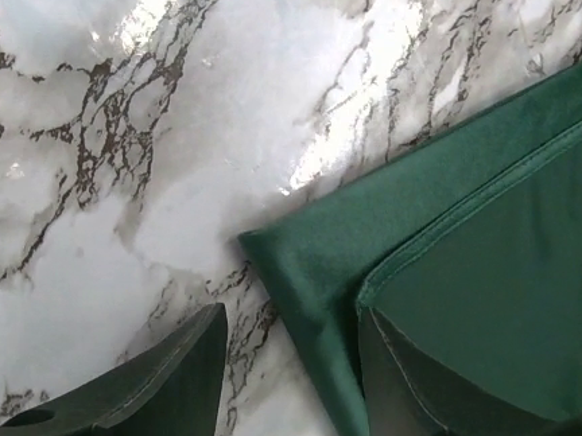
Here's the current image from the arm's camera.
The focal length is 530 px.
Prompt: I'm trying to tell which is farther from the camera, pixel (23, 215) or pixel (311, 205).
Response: pixel (311, 205)

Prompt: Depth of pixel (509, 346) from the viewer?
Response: approximately 19.9 cm

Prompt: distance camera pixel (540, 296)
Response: approximately 20.1 cm

